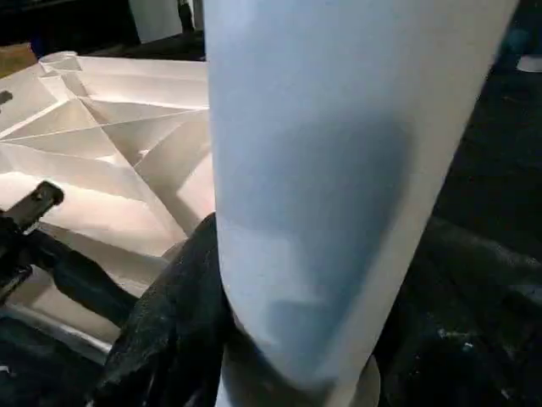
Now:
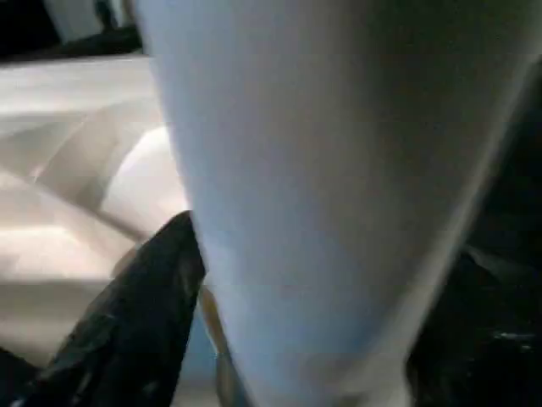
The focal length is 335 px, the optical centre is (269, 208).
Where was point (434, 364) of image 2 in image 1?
on the gripper
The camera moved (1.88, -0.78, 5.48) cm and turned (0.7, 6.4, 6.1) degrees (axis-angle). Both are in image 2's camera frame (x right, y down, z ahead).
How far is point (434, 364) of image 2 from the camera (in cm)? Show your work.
Match in image 1: it moves with the camera, so can't triangulate
Estimated depth ≈ 6.0 cm
